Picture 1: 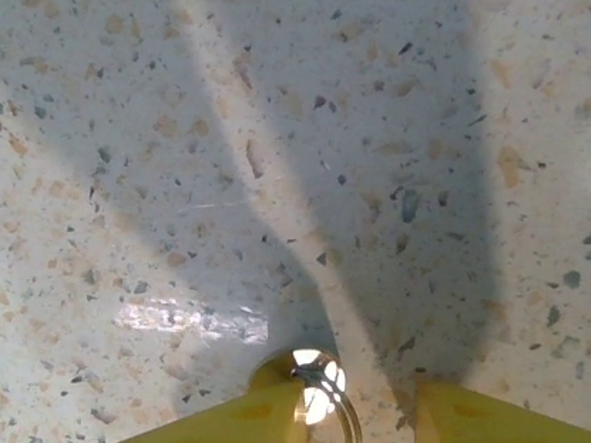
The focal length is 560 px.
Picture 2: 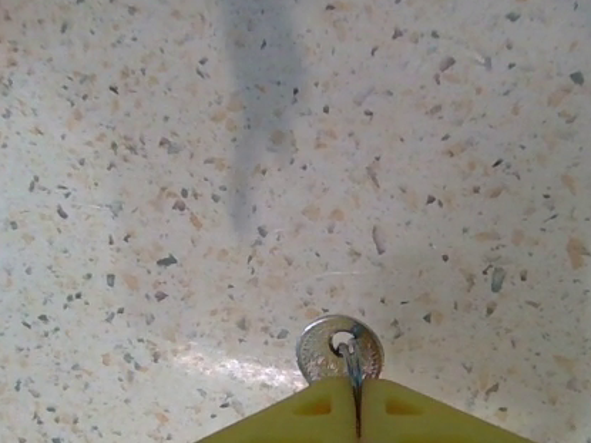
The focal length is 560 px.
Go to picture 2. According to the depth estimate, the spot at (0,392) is 17 centimetres from the camera.
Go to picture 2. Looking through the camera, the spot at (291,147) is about 13 centimetres away.
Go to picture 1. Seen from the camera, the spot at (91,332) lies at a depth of 11 centimetres.
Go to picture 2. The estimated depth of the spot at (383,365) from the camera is 12 centimetres.
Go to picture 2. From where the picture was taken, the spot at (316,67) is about 12 centimetres away.
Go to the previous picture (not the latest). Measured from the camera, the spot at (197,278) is 10 centimetres away.
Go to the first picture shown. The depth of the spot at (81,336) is 11 centimetres.
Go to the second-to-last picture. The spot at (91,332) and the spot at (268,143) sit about 5 centimetres from each other.
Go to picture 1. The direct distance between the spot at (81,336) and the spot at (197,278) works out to 3 centimetres.
